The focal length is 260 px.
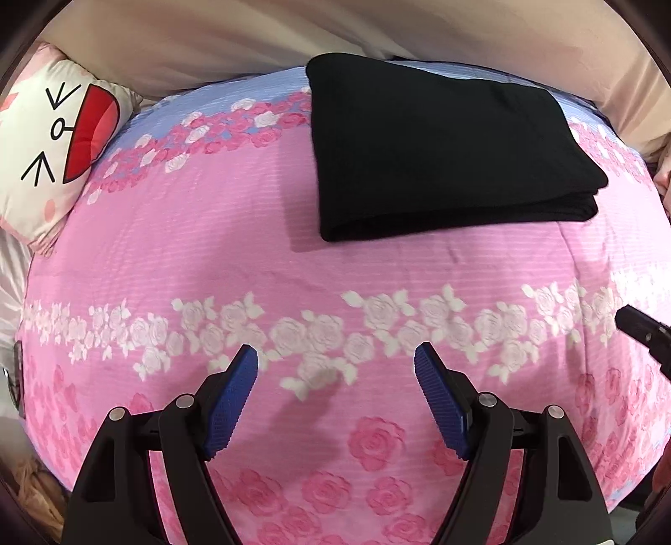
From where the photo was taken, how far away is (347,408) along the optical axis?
0.503ft

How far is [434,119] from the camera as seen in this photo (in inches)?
6.88

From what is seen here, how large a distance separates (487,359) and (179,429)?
0.183m

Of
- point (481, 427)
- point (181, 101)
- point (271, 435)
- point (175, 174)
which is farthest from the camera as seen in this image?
point (181, 101)

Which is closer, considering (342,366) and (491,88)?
(342,366)

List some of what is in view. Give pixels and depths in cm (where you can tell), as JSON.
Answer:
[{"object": "black pants", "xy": [440, 154], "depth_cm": 16.5}, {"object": "pink flowered bedspread", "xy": [251, 234], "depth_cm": 20.4}, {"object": "white cartoon-face pillow", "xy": [55, 138]}]

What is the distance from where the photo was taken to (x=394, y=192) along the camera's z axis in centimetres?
16.0

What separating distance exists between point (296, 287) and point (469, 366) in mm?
136

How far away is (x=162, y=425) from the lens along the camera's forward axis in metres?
0.056

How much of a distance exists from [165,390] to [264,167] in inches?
8.77

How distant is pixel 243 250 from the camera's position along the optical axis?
199 mm

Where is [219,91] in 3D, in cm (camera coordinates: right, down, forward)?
(-19.1, -31.1, 30.3)

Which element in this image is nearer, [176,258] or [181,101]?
[176,258]

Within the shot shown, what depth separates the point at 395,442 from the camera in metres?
0.142

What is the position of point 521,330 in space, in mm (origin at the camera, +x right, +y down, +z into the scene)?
(142, 37, 160)

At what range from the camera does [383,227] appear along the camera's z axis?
19.3 centimetres

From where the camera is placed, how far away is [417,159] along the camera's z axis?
0.165 m

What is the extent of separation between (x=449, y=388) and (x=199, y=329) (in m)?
0.176
